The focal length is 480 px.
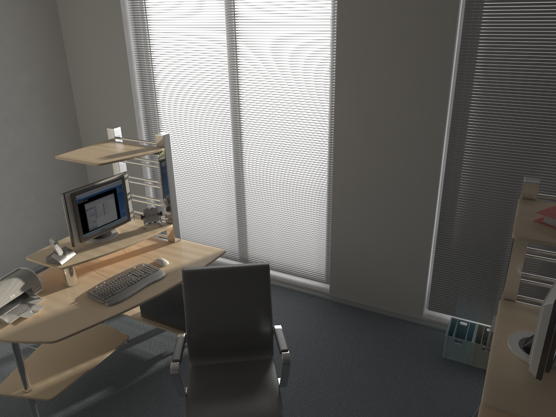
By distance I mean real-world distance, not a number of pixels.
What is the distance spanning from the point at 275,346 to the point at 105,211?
5.22 feet

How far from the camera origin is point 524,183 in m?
2.35

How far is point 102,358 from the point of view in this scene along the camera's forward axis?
3.13 meters

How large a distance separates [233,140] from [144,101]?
1.01 m

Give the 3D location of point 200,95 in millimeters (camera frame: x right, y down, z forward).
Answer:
(-681, -990, 4211)

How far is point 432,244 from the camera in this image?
12.1 feet

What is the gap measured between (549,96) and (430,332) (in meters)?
1.90

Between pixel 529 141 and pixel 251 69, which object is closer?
pixel 529 141

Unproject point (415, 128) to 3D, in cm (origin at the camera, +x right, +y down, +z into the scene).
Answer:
(96, -56, 337)

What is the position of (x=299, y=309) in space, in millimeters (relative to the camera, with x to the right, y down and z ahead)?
(182, 855, 4088)

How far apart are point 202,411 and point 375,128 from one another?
222 centimetres

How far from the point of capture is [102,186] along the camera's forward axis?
10.7 ft

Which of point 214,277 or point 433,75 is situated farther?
point 433,75

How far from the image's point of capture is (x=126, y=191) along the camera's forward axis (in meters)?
3.45

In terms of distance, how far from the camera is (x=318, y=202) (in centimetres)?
404

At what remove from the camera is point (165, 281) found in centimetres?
314

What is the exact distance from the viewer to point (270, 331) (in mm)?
2708

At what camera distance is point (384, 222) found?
12.2 ft

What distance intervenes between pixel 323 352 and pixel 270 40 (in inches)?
96.6

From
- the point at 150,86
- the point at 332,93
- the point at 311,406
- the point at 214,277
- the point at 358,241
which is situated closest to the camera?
the point at 214,277

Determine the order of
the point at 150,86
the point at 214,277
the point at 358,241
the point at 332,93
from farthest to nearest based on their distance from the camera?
the point at 150,86 > the point at 358,241 > the point at 332,93 > the point at 214,277

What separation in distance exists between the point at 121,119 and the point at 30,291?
2155mm
